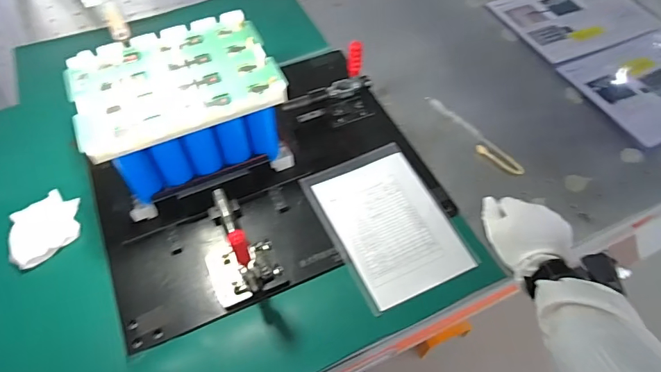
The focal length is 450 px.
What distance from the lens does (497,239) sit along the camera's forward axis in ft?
1.986

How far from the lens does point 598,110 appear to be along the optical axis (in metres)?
0.771

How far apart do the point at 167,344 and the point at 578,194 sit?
2.000 ft

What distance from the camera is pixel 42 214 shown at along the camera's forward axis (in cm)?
62.5

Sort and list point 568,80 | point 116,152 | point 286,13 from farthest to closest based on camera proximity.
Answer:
point 286,13 → point 568,80 → point 116,152

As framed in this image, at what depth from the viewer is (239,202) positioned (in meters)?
0.643

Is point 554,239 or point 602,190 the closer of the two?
point 554,239

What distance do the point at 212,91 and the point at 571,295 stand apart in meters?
0.476

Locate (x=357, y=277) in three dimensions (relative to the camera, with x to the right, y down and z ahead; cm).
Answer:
(3.5, 12.2, 59.0)

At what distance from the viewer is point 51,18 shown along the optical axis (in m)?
1.208

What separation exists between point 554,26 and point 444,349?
84.4cm

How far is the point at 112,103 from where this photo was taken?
0.547 meters

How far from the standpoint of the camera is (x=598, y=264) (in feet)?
1.745

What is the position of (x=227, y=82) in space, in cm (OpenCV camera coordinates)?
(-13.2, -13.3, 57.1)

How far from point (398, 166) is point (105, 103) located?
412mm

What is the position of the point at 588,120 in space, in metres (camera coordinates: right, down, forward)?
(0.433, -0.110, 0.747)

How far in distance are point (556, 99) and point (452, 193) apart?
28.0cm

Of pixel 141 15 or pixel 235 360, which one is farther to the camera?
pixel 141 15

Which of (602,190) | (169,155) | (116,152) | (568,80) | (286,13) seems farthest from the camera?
(286,13)

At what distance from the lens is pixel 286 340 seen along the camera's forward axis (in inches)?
21.73

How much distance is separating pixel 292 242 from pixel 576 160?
1.524 ft

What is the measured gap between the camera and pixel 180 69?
1.912 ft

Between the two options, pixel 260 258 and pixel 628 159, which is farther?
pixel 628 159
